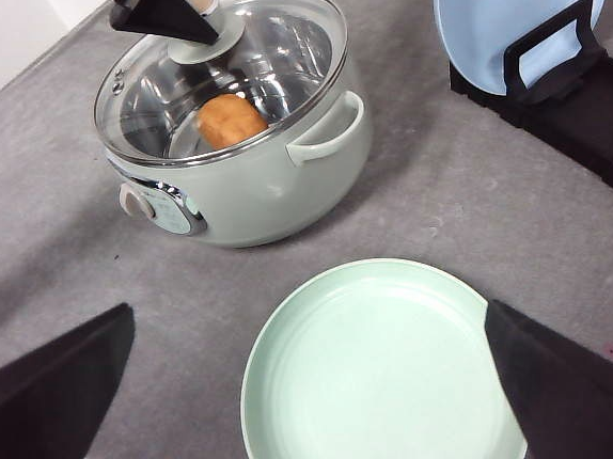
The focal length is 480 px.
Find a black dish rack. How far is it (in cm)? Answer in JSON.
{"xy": [579, 123], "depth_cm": 45.4}
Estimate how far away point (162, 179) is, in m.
0.385
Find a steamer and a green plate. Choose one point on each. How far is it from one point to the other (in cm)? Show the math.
Steamer: pixel (249, 198), depth ≈ 39.3 cm
Green plate: pixel (381, 368), depth ≈ 36.4 cm
Difference in the image plane ≈ 16.5 cm
Depth difference = 39.3 − 36.4 = 2.9 cm
Straight-line distance = √(difference in the image plane² + depth difference²) = √(16.5² + 2.9²) = 16.8 cm
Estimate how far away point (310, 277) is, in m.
0.439
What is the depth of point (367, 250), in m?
0.440
